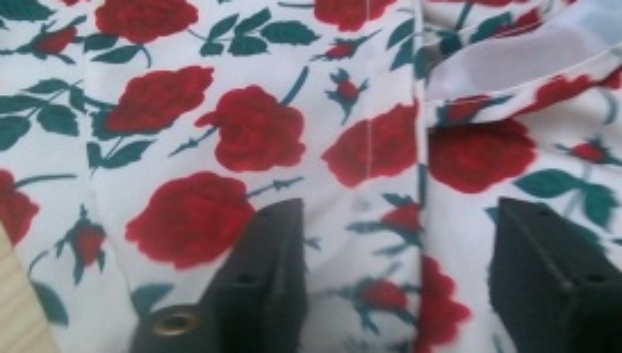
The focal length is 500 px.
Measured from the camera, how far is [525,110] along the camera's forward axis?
0.14 meters

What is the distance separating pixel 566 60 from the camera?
0.14 meters

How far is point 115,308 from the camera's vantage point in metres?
0.12

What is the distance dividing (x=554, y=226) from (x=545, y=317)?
1.8cm

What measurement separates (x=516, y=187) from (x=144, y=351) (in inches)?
4.29

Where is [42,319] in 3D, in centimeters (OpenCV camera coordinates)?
(-6.8, 3.6, 12.9)

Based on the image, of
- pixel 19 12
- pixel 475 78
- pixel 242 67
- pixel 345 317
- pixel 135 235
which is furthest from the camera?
pixel 19 12

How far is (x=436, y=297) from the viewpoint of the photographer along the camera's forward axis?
0.392 feet

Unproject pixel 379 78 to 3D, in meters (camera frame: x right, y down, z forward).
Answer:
(0.022, -0.031, 0.161)

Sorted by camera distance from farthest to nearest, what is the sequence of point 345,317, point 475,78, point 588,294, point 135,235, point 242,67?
point 242,67 → point 475,78 → point 135,235 → point 345,317 → point 588,294

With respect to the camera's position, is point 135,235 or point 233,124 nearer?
point 135,235

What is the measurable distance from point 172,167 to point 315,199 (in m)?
0.04

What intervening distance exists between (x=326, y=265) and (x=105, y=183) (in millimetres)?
71

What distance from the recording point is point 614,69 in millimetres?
149

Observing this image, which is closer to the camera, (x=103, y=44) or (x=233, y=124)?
(x=233, y=124)

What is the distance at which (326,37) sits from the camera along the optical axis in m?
0.18

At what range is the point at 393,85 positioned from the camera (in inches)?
6.12

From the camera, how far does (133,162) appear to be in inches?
5.81

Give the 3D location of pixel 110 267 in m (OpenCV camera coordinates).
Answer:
(-0.049, 0.023, 0.125)

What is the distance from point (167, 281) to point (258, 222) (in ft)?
0.12

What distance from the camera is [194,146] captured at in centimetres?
14.9
